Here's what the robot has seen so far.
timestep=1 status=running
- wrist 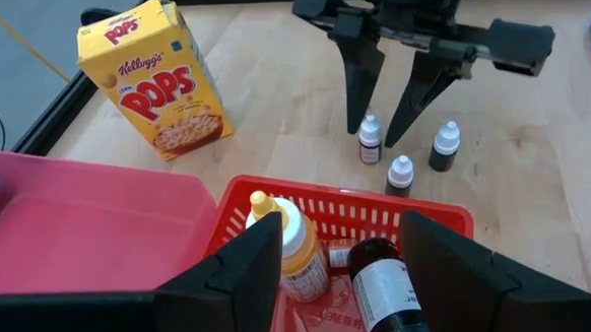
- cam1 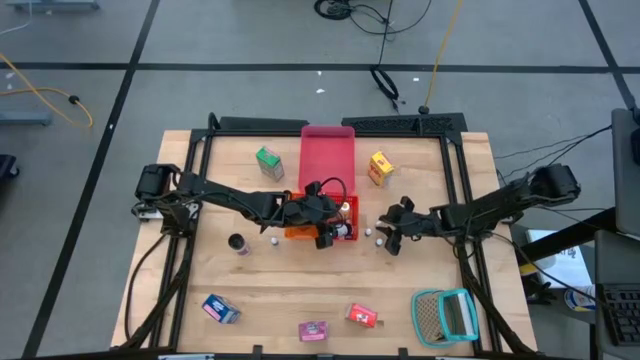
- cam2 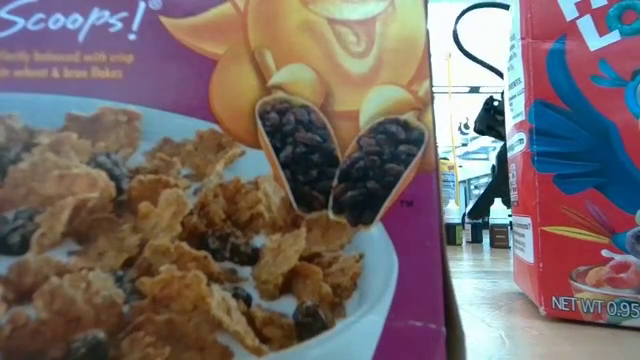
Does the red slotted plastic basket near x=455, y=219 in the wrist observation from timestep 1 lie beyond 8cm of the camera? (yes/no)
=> yes
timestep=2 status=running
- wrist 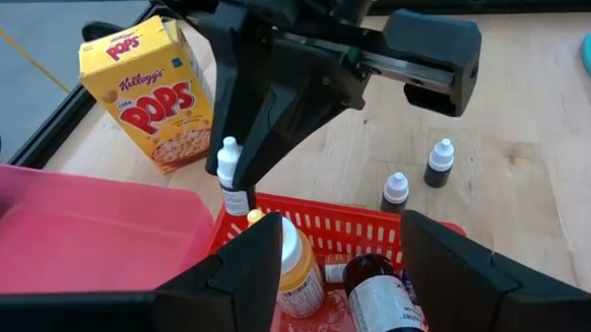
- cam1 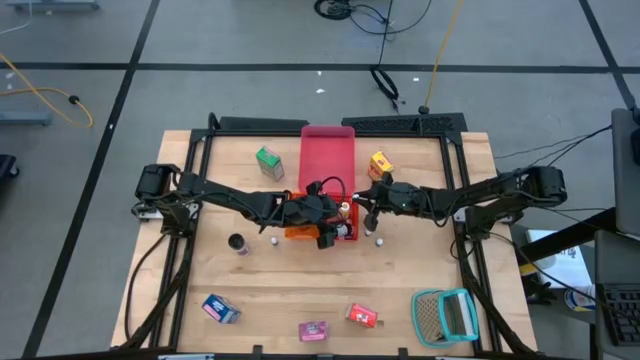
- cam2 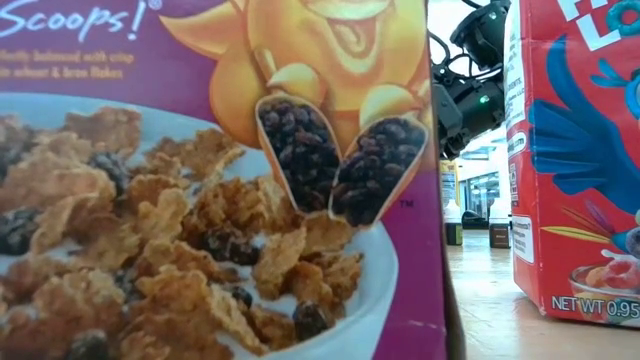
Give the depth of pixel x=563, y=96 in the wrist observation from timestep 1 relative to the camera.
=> 27.5cm
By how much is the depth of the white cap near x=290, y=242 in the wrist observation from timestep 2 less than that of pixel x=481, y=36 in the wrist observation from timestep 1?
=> 4.0cm
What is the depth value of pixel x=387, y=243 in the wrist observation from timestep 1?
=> 20.3cm
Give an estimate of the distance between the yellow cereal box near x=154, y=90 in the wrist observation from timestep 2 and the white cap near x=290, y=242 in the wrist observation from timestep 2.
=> 17.2cm
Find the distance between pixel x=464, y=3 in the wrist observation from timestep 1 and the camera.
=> 37.2cm
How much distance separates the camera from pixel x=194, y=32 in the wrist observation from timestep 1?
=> 44.4cm
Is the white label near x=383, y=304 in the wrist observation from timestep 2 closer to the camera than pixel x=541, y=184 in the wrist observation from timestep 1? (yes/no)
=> yes
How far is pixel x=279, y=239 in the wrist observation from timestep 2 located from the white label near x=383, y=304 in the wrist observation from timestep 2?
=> 10.7cm
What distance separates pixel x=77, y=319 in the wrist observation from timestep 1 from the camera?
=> 3.7cm
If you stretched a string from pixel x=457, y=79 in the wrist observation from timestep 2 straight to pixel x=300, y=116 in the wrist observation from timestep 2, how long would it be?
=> 7.4cm
